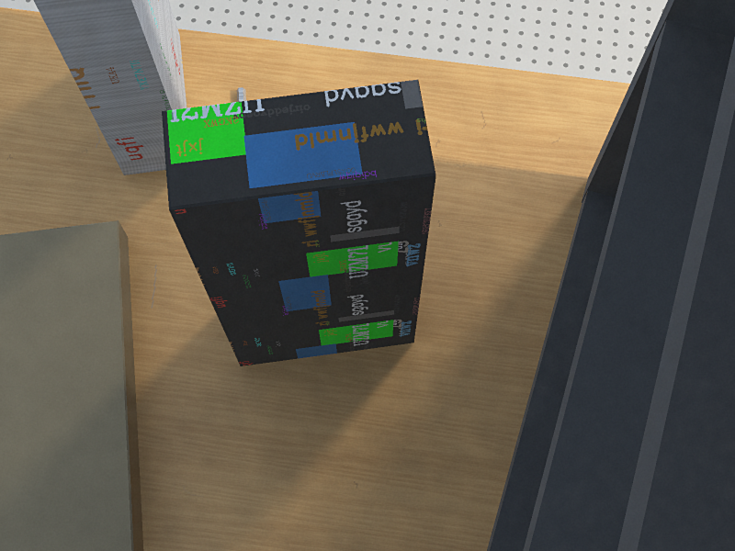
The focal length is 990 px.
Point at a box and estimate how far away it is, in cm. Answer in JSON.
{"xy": [306, 216], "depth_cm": 34.8}
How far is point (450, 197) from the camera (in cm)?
54.0
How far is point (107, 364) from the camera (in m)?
0.483
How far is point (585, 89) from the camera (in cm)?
56.4
